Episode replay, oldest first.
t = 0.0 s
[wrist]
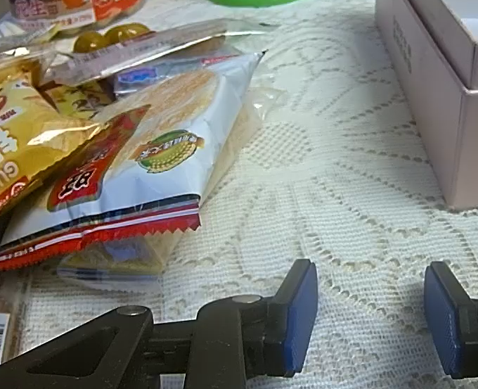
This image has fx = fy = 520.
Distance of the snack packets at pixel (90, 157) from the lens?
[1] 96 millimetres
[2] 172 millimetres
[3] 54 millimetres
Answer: 2
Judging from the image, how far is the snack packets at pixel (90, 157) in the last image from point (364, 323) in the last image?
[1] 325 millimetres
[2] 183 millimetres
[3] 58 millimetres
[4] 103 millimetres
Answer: 4
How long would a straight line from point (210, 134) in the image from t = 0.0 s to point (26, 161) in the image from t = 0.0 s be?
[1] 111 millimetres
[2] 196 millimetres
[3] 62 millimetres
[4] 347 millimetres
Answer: 3
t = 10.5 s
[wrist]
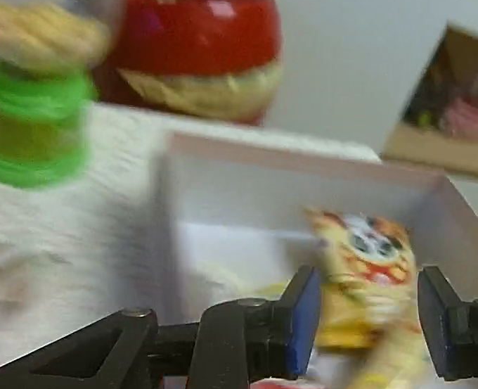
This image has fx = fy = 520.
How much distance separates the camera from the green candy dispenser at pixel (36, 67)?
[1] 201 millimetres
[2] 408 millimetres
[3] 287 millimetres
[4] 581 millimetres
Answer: 3
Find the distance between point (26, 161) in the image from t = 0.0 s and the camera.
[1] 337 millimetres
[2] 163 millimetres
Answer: 2
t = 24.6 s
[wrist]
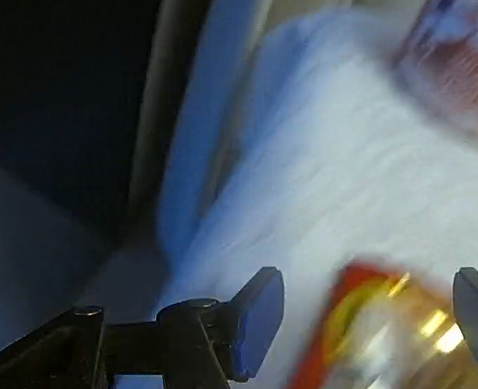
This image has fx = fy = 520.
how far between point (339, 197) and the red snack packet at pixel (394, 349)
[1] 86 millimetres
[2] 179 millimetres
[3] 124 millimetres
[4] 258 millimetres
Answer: 1
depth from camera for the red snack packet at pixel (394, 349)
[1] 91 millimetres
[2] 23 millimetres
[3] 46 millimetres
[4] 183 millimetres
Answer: 4
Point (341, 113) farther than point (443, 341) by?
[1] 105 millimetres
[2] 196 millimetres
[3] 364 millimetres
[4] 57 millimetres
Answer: 1
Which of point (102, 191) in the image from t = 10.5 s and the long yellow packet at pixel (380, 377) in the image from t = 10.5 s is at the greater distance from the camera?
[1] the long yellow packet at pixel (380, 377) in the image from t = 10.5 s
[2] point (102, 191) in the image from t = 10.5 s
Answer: 2
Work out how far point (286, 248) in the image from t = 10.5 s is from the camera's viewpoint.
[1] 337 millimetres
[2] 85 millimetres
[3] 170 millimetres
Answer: 1
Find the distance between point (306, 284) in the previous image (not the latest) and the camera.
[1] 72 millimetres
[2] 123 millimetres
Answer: 2
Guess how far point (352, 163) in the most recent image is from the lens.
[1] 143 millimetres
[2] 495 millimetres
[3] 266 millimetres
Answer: 3
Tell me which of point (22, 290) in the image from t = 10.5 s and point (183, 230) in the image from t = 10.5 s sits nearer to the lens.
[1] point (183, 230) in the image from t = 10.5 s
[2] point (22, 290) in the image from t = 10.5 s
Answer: 2
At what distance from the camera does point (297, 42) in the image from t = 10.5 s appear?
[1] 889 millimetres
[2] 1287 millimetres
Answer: 1
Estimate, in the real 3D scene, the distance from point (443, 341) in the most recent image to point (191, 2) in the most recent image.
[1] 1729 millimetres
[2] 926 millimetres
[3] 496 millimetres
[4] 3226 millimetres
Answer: 3
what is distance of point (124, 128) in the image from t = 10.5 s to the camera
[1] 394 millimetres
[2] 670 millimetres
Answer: 1
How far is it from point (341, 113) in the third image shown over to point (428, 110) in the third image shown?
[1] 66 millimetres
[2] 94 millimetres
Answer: 1
